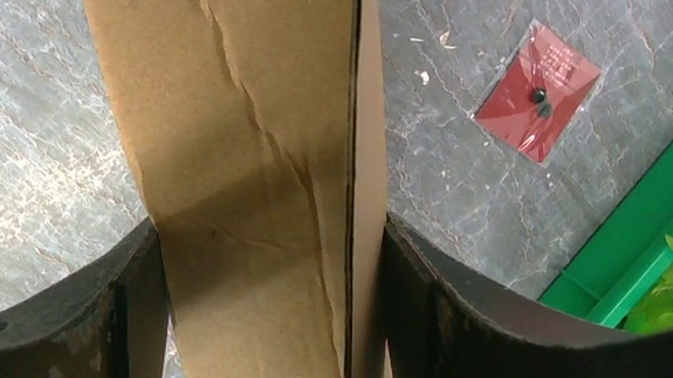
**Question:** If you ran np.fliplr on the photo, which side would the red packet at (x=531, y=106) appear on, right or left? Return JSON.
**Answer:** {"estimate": "left"}

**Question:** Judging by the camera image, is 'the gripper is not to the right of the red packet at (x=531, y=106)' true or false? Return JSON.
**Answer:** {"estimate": "true"}

